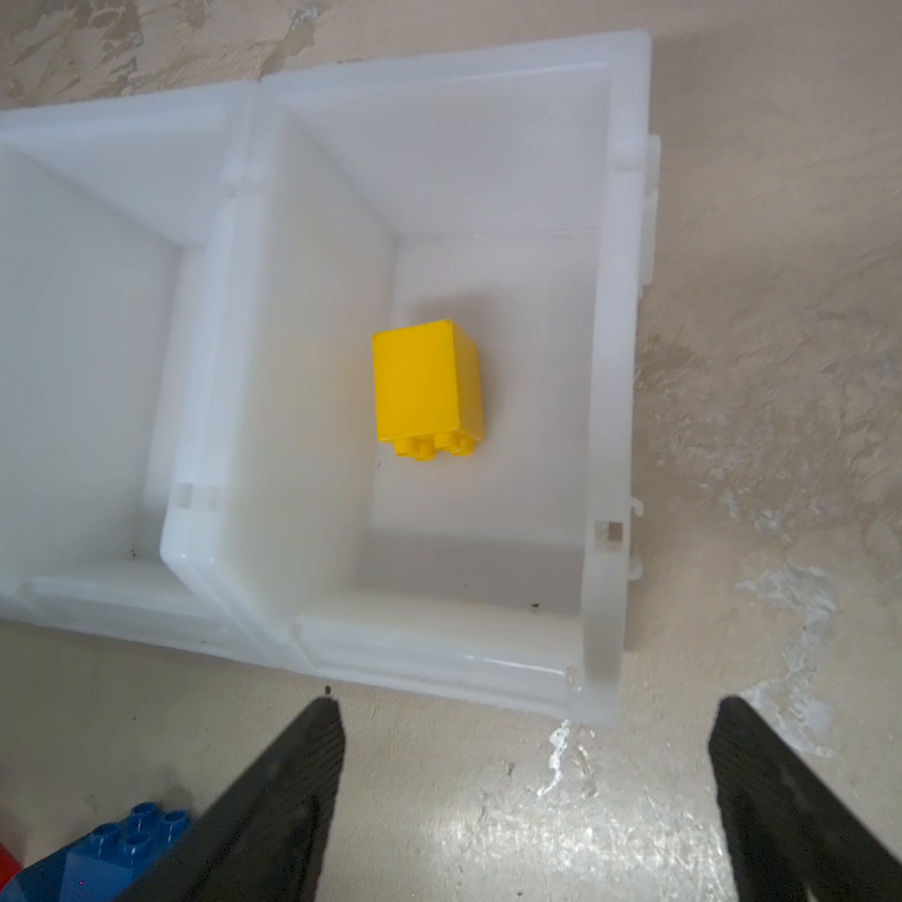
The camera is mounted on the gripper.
[request] Test item: indicate whether the small blue plastic brick at (112,856) is located left or right of the gripper.
[reply] left
[request] Sideways distance, fingertips to the yellow lego at (428,361)? In cm, please.
[reply] left by 3.4 centimeters
[request] From the camera's perspective on the wrist, up or down to point at the yellow lego at (428,361)?
[reply] up
